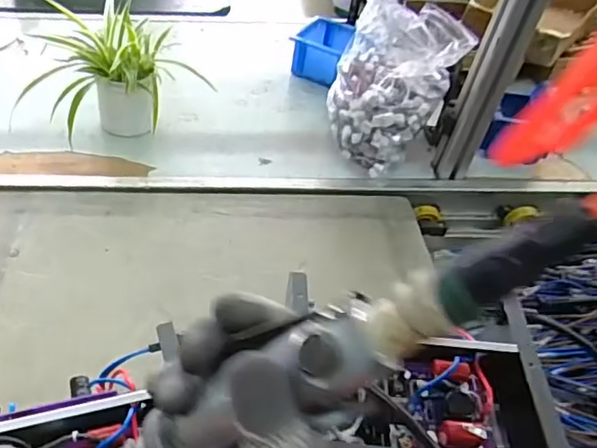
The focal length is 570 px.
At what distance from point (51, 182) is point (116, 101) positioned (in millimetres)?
155

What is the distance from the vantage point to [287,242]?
2.504ft

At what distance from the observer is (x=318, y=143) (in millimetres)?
898

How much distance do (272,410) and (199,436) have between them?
0.057 m

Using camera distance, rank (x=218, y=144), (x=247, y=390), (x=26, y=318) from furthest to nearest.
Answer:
(x=218, y=144), (x=26, y=318), (x=247, y=390)

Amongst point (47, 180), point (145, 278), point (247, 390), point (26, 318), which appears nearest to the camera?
point (247, 390)

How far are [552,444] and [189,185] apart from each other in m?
0.537

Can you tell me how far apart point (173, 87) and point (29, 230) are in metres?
0.398

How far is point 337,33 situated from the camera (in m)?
1.070

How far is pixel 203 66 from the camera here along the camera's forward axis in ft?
3.500

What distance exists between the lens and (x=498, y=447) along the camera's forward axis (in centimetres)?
48.0

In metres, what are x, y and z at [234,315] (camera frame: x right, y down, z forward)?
(-0.033, 0.046, 0.283)

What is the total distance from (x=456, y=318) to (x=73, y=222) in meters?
0.617

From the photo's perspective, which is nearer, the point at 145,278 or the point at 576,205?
the point at 145,278

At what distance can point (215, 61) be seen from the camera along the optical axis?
1.081 meters

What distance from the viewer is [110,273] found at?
2.243ft

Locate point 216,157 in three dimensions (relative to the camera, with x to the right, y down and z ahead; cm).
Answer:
(-12.8, -10.1, 85.9)

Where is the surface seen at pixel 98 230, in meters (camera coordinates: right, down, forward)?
(-0.269, 0.008, 0.727)

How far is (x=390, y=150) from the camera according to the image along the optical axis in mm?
867

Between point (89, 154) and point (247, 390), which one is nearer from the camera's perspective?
point (247, 390)

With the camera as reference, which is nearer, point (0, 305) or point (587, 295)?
point (0, 305)

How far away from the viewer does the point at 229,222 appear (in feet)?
2.530

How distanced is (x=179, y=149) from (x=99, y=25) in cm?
25.2
